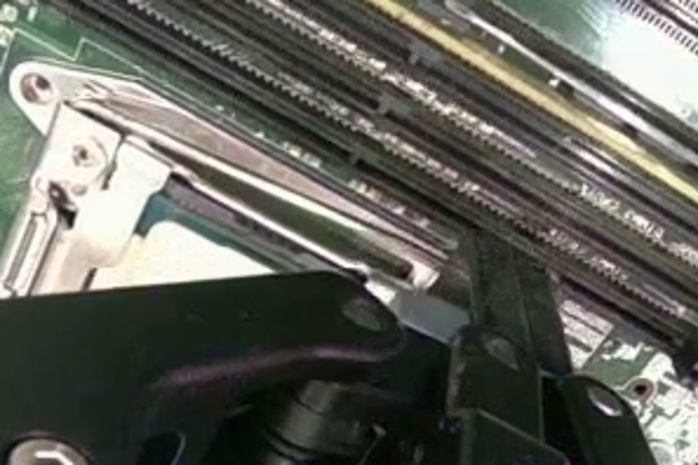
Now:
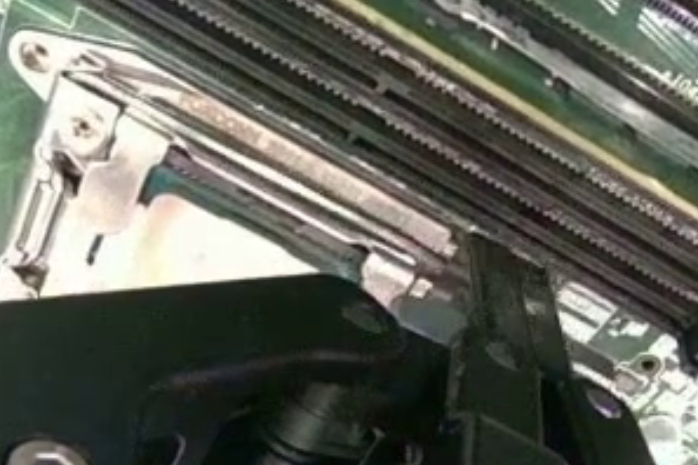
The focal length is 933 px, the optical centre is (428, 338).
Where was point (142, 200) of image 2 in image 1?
[138, 231]
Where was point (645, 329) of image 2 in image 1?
[637, 351]
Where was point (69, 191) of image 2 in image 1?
[63, 225]
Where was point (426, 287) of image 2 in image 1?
hidden
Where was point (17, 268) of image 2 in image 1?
hidden
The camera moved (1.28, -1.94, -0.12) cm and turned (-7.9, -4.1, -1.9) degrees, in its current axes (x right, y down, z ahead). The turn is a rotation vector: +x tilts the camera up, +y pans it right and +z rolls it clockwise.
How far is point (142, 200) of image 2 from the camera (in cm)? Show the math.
Match in image 1: (138, 231)
Lens distortion: small
Without the rotation = (138, 231) rotated by (7.9, 4.1, 1.9) degrees = (209, 92)
Shift in y = 92 - 200 = -108 px
Pixels from centre = 92 - 338 = -246 px
Depth = (focal length * move down - pixels from centre * move ahead) / shift = (933 * (-1.94) - (-246) * (-0.12)) / (-108) = (-1810.02 - 29.52) / (-108) = -1839.54 / (-108) = 17.0 cm
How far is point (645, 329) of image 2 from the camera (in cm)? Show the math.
Match in image 1: (637, 351)
Lens distortion: small
Without the rotation = (637, 351) rotated by (7.9, 4.1, 1.9) degrees = (712, 229)
Shift in y = 229 - 329 = -100 px
Pixels from centre = 229 - 338 = -109 px
Depth = (focal length * move down - pixels from centre * move ahead) / shift = (933 * (-1.94) - (-109) * (-0.12)) / (-100) = (-1810.02 - 13.08) / (-100) = -1823.1 / (-100) = 18.2 cm
